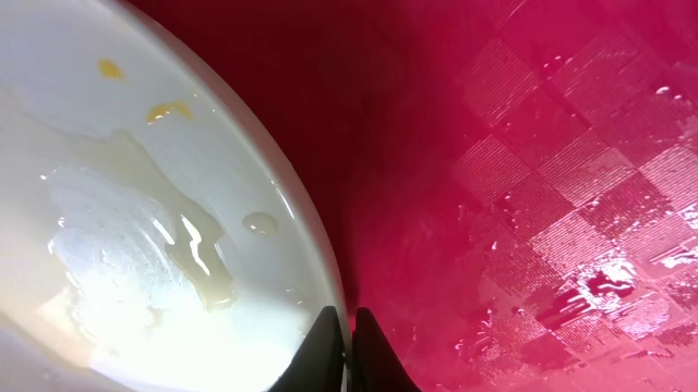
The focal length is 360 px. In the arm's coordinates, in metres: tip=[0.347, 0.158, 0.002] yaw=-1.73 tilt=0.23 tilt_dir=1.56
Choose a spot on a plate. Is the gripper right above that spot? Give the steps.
Plate: pixel (132, 240)
Spot straight below the gripper: (351, 304)
Offset right in the picture: about -0.068 m
Offset up in the picture: about 0.013 m
Picture right, in the arm's axes = (cos(yaw), sin(yaw)) = (cos(-1.73), sin(-1.73)) = (-0.159, -0.987)
Picture up, in the arm's axes = (-sin(yaw), cos(yaw)) = (0.987, -0.159)
Move = offset right * picture right + offset up * picture up = -0.068 * (-0.159, -0.987) + 0.013 * (0.987, -0.159) = (0.024, 0.065) m
New position = tip + move = (0.347, 0.158) + (0.024, 0.065) = (0.371, 0.223) m
Distance to move = sqrt(0.024^2 + 0.065^2) = 0.069 m
Lined up (within 0.02 m)? 0.069 >= 0.02, so no
